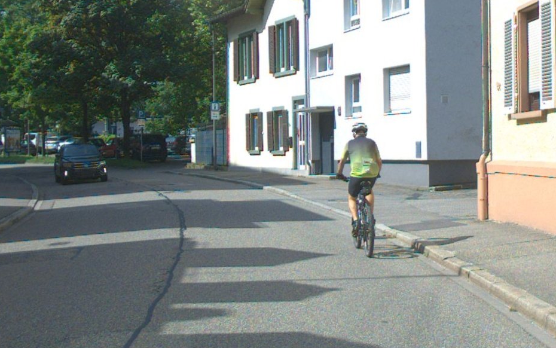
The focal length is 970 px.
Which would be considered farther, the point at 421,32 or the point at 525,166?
the point at 421,32

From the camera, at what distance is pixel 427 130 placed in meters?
27.4

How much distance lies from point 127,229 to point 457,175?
12.6m

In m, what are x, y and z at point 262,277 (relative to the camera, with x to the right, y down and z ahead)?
(-0.17, 1.12, 11.17)

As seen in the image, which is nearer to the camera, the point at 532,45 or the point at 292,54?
the point at 532,45

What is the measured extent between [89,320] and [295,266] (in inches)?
149

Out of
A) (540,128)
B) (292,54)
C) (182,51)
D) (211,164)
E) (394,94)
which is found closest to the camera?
(540,128)

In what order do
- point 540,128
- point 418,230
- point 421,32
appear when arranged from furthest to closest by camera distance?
point 421,32
point 418,230
point 540,128

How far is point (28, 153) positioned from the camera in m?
80.9

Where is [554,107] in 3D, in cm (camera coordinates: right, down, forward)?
(385, -88, 1317)

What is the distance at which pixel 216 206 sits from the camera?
23.3m

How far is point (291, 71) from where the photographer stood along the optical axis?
37.4 metres

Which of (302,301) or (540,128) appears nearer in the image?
(302,301)

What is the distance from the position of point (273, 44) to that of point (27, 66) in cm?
3182

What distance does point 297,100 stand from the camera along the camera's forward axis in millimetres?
37234

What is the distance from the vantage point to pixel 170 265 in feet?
40.9

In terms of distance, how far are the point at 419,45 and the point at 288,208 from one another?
8071mm

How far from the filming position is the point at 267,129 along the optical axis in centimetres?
4033

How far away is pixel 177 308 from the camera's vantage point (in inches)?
363

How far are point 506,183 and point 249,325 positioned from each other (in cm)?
834

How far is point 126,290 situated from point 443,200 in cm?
1452

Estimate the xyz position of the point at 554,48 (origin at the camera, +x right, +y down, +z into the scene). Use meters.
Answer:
(3.82, -1.65, 13.05)

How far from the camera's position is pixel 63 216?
23095 millimetres
